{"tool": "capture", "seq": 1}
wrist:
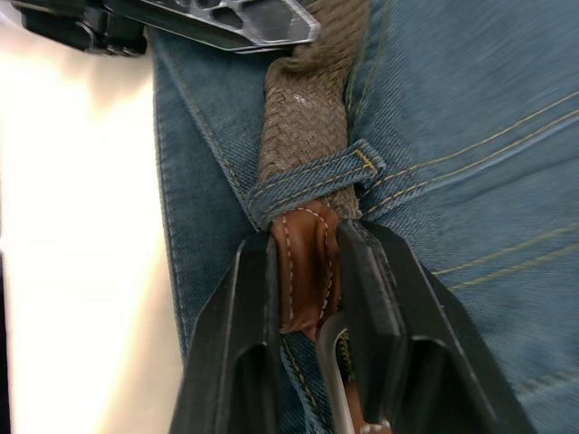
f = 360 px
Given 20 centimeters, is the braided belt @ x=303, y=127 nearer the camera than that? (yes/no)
Yes.

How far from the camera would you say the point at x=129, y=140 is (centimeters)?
About 15.8 centimeters.

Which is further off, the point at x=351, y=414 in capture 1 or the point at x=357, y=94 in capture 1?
The point at x=357, y=94 in capture 1.

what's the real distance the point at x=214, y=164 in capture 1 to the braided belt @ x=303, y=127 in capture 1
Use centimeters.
About 3.8 centimeters.

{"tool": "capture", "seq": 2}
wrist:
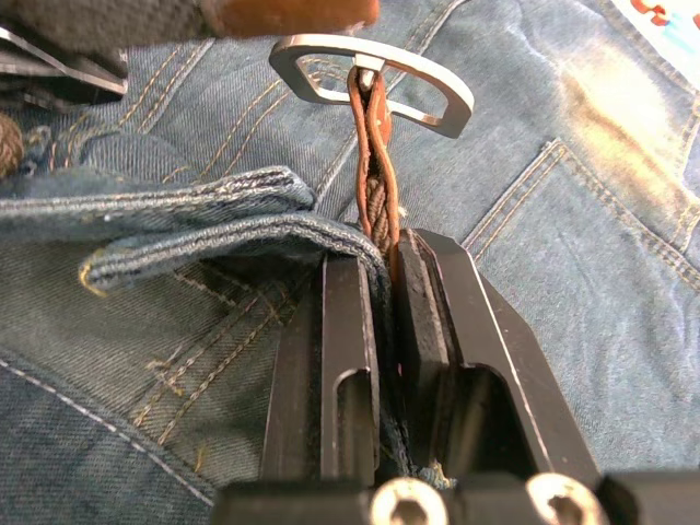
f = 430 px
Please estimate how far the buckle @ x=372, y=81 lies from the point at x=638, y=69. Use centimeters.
About 34.3 centimeters.

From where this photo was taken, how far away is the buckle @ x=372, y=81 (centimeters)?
About 9.1 centimeters.

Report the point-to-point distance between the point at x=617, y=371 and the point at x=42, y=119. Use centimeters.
About 24.0 centimeters.

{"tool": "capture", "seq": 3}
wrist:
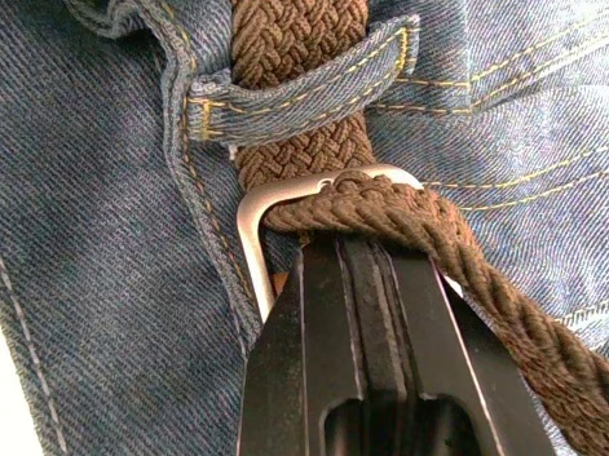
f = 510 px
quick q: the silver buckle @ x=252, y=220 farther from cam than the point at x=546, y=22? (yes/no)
No.

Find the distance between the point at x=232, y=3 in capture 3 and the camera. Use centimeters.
About 8.5 centimeters.

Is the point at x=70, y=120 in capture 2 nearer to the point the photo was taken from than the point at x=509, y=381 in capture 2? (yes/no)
No.

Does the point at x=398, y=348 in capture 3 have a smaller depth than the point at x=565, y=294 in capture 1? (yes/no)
Yes.

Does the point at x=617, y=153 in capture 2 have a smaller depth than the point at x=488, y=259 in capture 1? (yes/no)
No.

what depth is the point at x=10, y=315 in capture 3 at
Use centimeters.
About 8.7 centimeters.

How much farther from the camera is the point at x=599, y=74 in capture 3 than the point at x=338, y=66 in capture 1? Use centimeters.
2.6 centimeters.

